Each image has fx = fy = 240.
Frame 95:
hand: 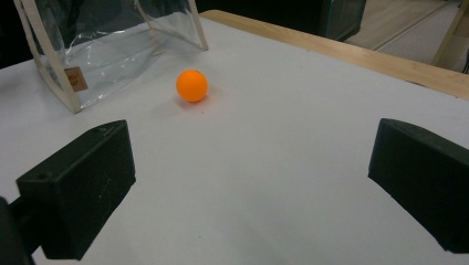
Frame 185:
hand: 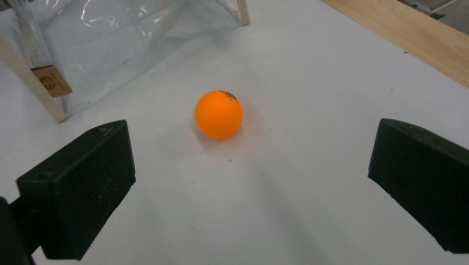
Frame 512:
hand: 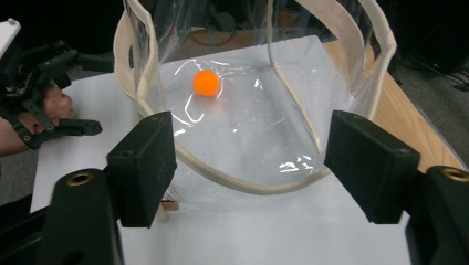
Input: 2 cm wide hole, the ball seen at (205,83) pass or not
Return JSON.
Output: {"value": false}
